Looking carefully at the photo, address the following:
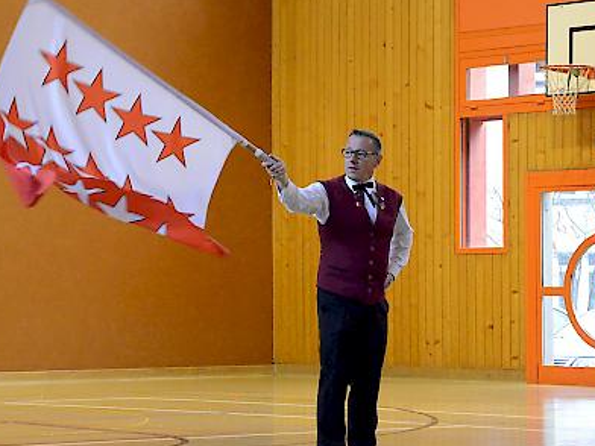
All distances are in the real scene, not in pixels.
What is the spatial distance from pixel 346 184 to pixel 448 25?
481 inches

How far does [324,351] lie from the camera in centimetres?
864

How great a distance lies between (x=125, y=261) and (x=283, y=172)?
1301 centimetres

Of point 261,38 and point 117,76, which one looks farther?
point 261,38

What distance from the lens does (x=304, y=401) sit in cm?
1652

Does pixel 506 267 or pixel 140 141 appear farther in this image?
pixel 506 267

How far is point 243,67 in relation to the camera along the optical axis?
22240 millimetres

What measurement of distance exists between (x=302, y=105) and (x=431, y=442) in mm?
11181

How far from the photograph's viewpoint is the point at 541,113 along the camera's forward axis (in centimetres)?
1977

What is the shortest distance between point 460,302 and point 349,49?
151 inches

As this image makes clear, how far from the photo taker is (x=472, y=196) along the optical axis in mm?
20605

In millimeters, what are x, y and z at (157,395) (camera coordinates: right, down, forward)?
(-1556, 1909, 17721)

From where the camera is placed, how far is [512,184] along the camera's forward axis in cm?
2008

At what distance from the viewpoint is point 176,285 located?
2139cm

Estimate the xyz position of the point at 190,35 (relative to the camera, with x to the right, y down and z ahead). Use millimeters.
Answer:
(-1456, -2551, 21762)

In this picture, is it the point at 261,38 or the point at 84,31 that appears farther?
the point at 261,38

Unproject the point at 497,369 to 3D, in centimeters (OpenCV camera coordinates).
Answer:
(249, 183, 2003)

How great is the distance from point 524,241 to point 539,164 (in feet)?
3.26

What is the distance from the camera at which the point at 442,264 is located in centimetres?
2060

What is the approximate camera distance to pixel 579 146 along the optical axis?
63.8 ft

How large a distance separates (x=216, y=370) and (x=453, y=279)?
354 cm
